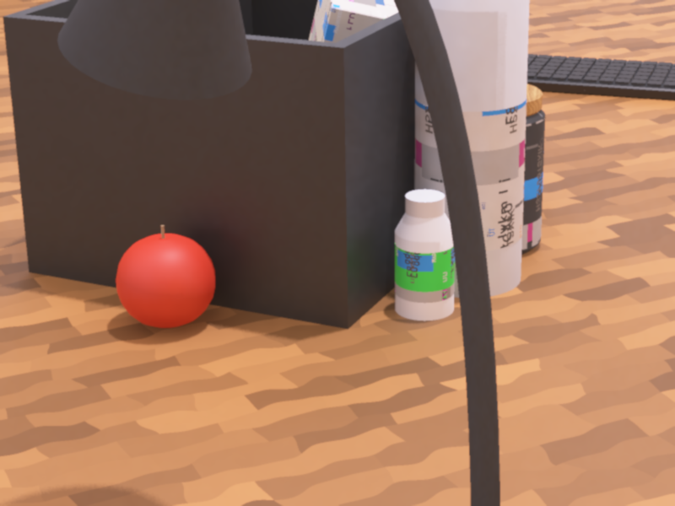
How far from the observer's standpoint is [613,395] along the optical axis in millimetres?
1001

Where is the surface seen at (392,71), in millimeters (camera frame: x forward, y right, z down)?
(1120, 43, -141)

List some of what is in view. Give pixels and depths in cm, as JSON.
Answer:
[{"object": "keyboard", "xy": [602, 77], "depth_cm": 175.2}]

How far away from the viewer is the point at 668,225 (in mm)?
1314

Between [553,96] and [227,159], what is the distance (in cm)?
72.4

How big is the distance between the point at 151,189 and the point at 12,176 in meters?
0.382

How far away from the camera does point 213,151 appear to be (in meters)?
1.110

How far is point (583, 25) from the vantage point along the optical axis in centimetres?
209.4

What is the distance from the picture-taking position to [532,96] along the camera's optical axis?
1.208 meters

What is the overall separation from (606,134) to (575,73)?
0.203 metres

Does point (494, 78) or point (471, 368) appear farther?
point (494, 78)

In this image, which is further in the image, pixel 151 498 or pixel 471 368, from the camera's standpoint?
pixel 151 498

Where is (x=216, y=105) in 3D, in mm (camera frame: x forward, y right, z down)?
(1095, -92, -111)

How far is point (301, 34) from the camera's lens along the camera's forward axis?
1.484 m

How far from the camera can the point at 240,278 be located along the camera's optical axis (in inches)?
44.88

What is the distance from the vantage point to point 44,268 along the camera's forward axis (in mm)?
1225

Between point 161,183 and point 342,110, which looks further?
point 161,183

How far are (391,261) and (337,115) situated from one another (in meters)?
0.167
